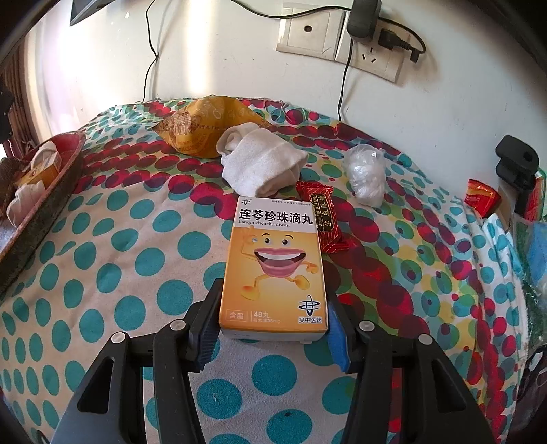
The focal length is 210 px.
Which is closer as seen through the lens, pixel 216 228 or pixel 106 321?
pixel 106 321

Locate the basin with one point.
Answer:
(51, 178)

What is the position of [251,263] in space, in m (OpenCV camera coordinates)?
(-0.011, 0.016, 0.107)

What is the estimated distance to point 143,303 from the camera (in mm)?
115

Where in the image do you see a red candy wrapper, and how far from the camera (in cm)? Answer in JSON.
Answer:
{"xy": [327, 219], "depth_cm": 17.1}

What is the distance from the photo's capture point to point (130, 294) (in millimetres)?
117

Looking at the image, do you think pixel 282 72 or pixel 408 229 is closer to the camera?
pixel 408 229

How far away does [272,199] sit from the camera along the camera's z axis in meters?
0.139

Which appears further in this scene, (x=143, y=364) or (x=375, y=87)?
(x=375, y=87)

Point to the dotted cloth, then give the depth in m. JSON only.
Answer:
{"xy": [103, 239], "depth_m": 0.140}

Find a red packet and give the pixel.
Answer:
(479, 198)

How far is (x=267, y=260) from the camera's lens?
0.359ft

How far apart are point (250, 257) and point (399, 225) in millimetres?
163

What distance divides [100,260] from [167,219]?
0.071m

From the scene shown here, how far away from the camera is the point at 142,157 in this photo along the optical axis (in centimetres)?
22.1

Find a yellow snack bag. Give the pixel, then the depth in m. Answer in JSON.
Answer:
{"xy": [205, 126], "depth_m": 0.213}

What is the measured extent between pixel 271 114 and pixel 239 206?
0.835 feet

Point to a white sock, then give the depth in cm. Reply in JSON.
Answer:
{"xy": [263, 164], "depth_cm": 18.1}

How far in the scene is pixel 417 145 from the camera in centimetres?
24.6

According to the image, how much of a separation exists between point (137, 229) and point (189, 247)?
0.055m

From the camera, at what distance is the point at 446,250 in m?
0.173

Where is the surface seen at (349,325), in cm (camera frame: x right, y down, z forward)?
(3.1, 3.9, 7.6)

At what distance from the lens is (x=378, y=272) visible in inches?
5.92
